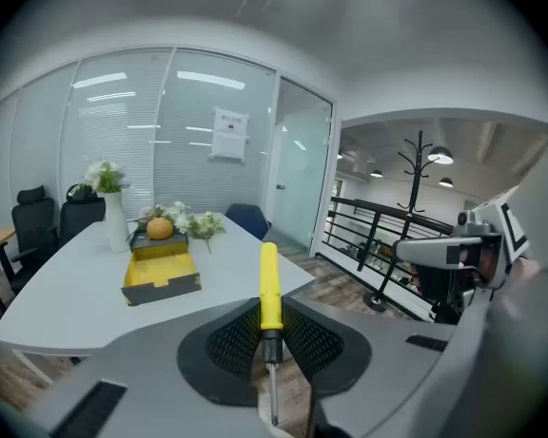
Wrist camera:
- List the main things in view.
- In view are a screwdriver, a gripper, a white table, an open box, flowers, a white vase, a round orange object, chairs, glass partitions, a coat rack, a railing and part of a robot arm.
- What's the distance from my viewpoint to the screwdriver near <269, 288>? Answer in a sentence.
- In camera coordinates, the screwdriver near <269, 288> has a depth of 11 centimetres.
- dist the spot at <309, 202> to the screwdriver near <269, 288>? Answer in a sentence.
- The spot at <309, 202> and the screwdriver near <269, 288> sit about 217 centimetres from each other.
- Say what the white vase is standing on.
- The white vase is standing on the white table.
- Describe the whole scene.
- A gripper holds a yellow-handled screwdriver in an office-like room. Behind it is a white table with a vase of flowers, an open box and a round orange object, with dark chairs around it. Frosted glass partitions stand at the back, and a black coat rack and railing are on the right.
